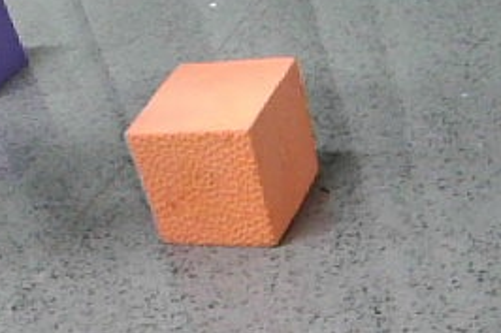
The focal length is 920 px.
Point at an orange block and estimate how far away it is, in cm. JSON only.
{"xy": [223, 147], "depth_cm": 37.9}
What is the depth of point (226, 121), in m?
0.378
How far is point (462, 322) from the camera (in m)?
0.340
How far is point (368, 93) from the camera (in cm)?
49.2
